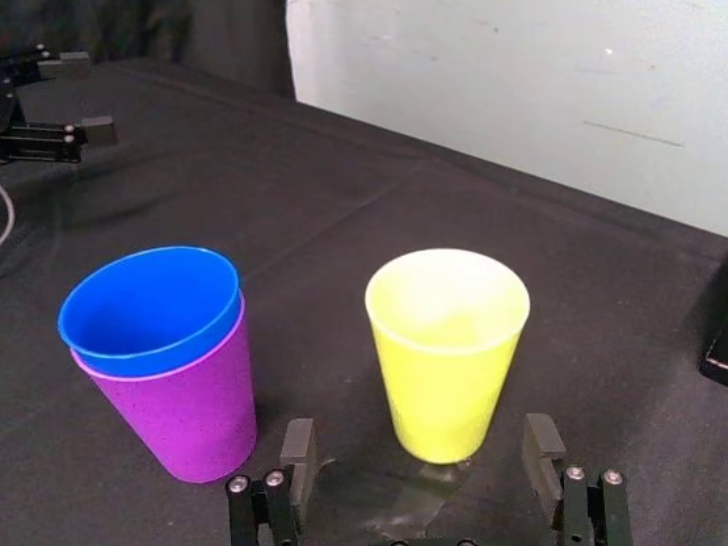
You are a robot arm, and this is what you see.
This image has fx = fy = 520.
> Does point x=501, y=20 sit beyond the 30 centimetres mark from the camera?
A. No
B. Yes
B
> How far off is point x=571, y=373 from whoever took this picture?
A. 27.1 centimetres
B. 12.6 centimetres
A
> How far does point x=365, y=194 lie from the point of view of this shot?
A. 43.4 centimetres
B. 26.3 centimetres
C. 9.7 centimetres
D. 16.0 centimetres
A
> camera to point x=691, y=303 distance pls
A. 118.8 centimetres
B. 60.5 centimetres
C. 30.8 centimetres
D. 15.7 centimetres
C
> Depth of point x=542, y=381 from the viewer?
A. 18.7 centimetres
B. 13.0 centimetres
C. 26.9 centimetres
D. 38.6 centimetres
C
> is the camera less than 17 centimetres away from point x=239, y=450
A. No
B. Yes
A
